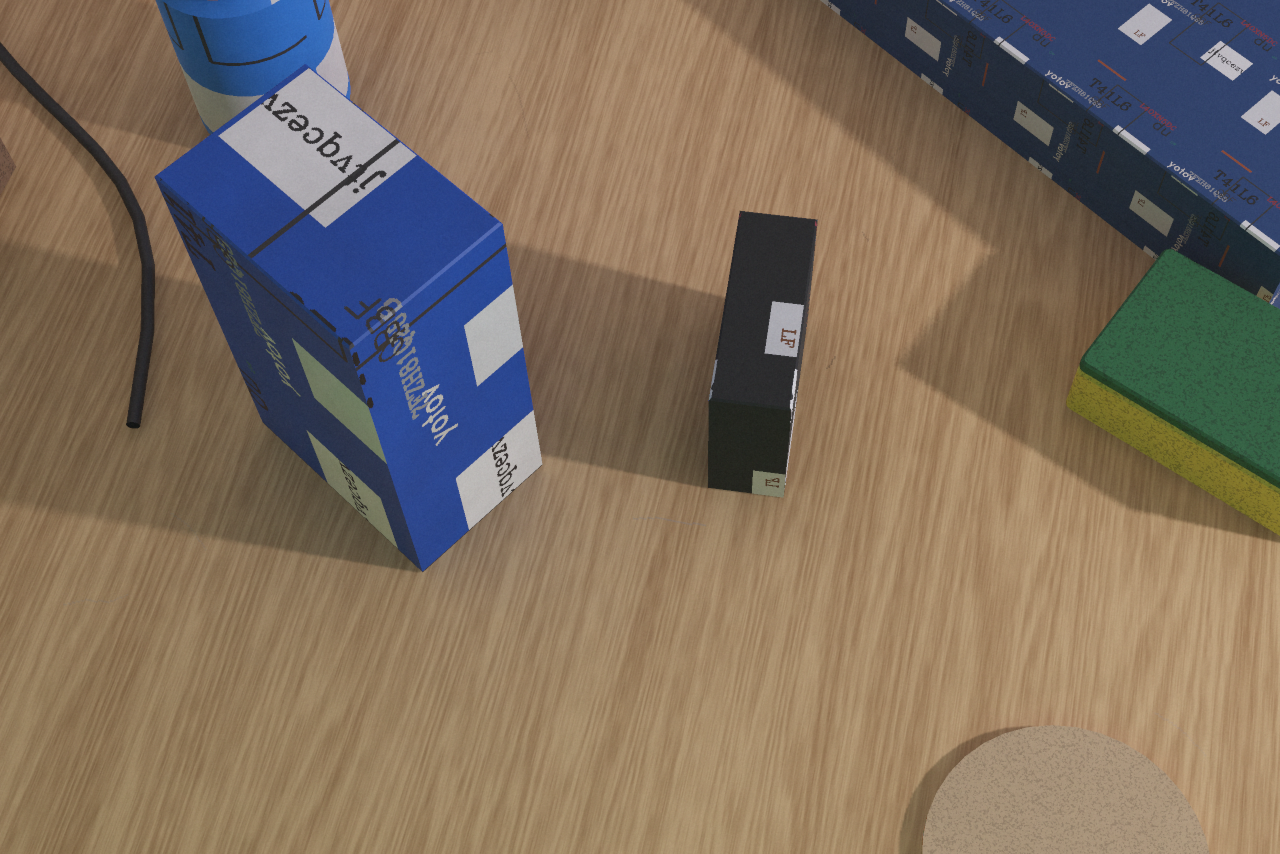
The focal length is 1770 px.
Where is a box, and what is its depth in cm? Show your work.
Pixel: (760, 353)
Endpoints: (740, 491), (777, 215)
Span in pixels = sqrt((777 - 740)^2 + (491 - 215)^2) = 278 px
Actual span ≈ 10.3 cm
Distance = focal length * actual span / span in pixels = 1770 * 10.3 / 278 = 65.6 cm
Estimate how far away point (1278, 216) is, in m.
0.66
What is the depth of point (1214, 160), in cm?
67.3
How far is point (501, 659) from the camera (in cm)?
63.8
